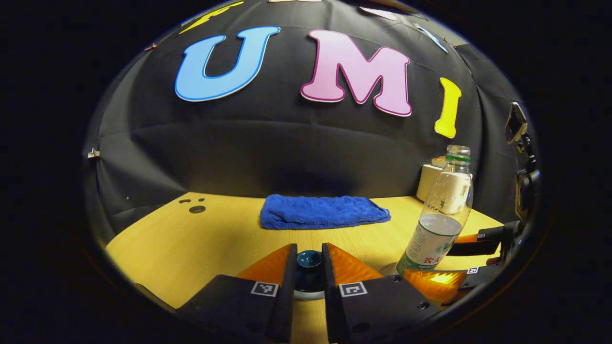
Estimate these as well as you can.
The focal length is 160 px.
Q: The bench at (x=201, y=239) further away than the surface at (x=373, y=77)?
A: No
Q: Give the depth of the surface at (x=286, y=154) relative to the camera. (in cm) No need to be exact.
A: 41cm
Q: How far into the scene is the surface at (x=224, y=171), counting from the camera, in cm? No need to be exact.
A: 43cm
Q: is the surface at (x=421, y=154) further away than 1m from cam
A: No
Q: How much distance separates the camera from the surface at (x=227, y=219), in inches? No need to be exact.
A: 14in
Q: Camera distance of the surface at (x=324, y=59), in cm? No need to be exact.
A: 30cm
